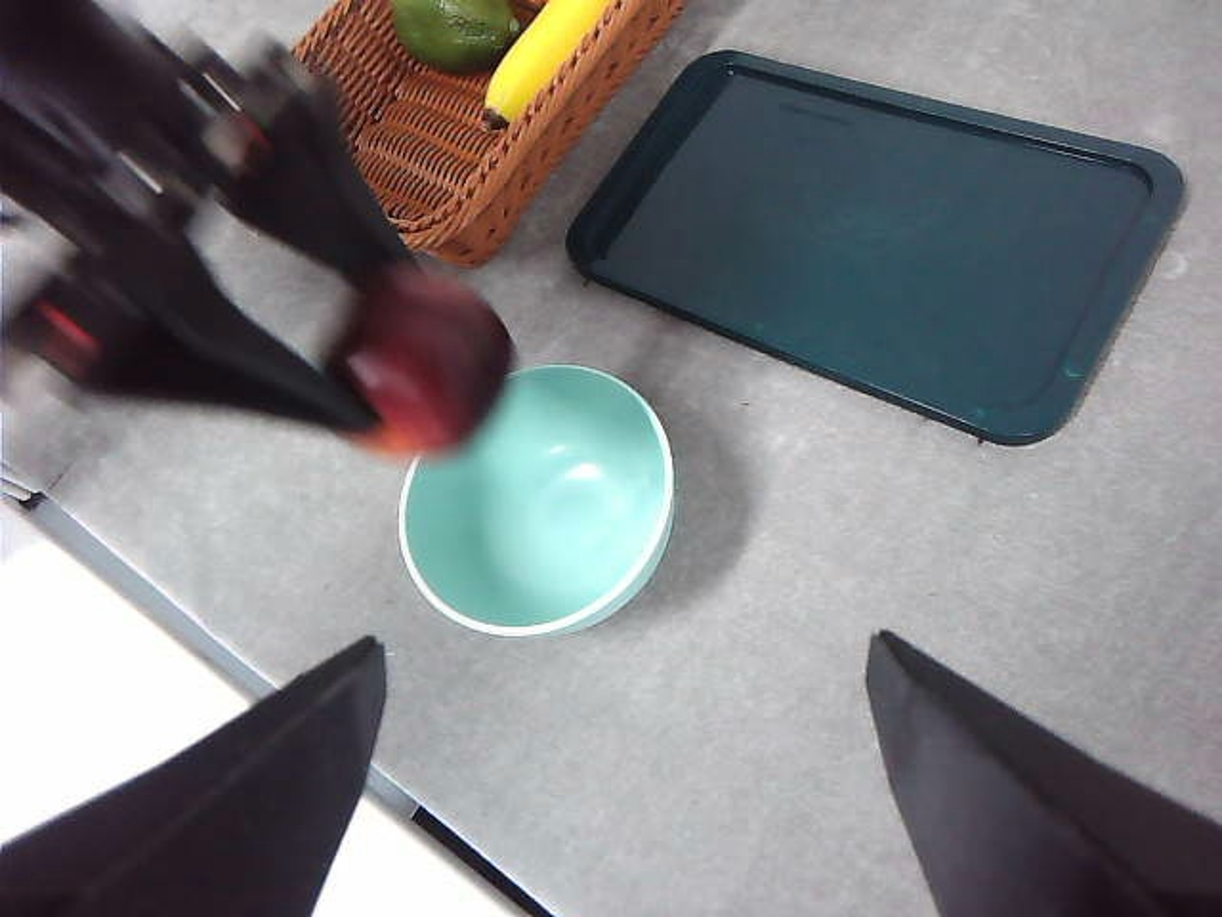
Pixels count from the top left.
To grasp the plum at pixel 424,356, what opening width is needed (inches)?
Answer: About 1.7in.
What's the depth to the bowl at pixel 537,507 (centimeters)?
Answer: About 39.6cm.
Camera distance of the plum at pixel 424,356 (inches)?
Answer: About 9.3in.
